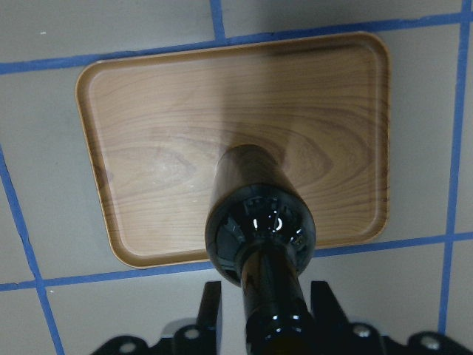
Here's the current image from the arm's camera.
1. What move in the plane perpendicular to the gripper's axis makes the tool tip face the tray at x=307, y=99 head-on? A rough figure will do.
58 millimeters right, 118 millimeters up
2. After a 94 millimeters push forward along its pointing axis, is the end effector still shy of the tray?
yes
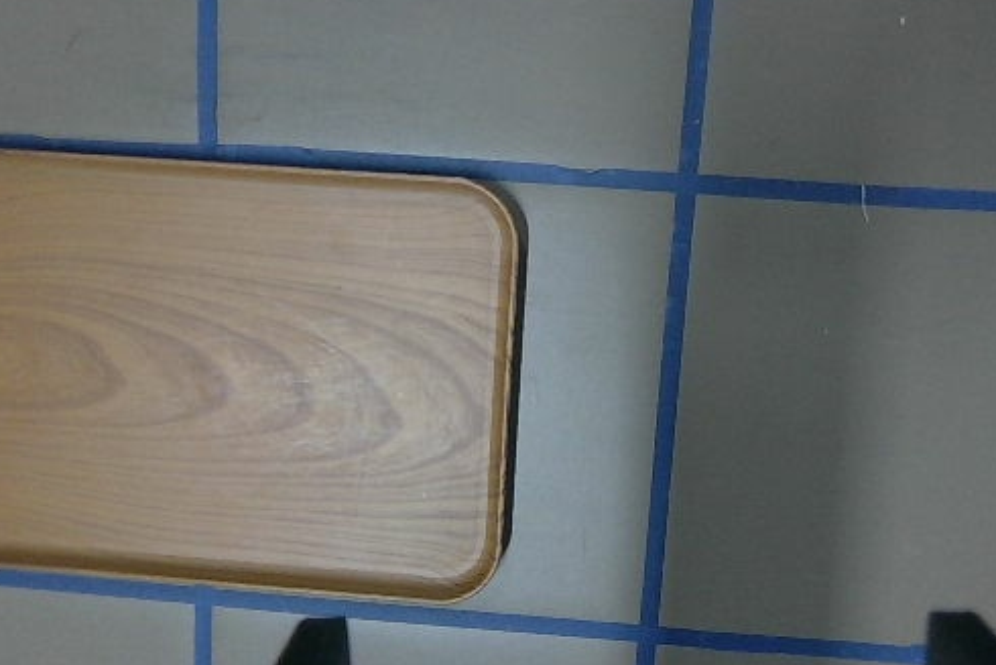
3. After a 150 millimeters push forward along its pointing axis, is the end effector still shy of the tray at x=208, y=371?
yes
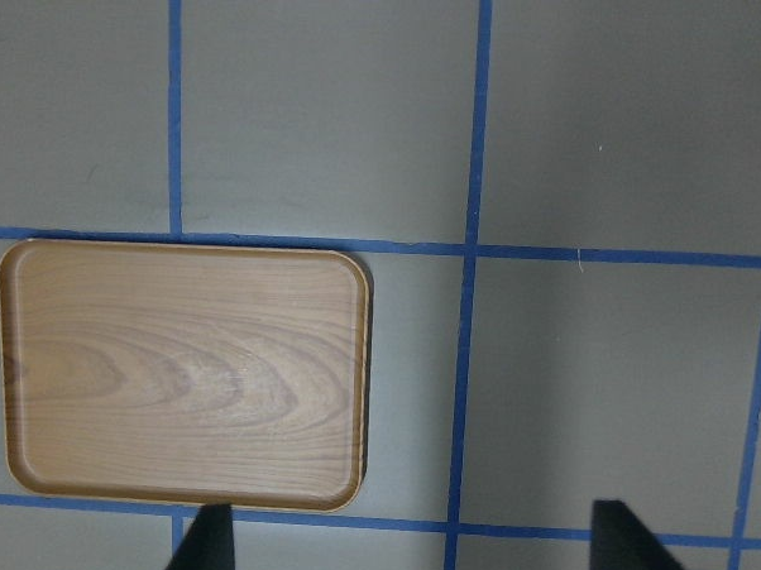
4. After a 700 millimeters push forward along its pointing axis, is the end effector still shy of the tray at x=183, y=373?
no
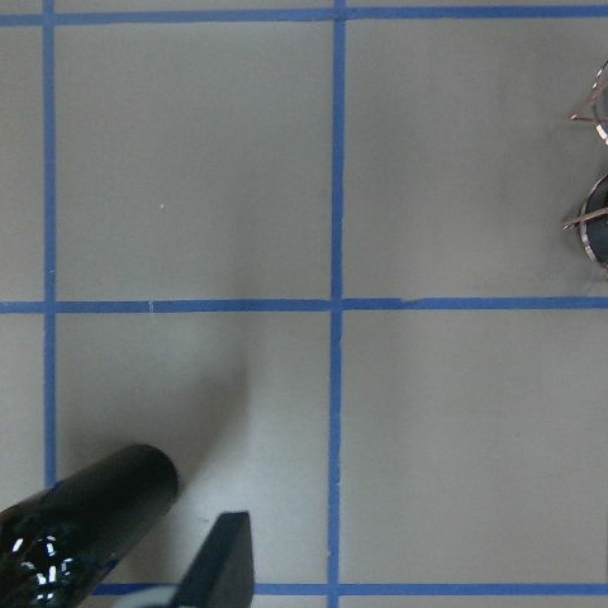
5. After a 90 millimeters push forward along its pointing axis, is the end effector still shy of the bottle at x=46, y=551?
yes
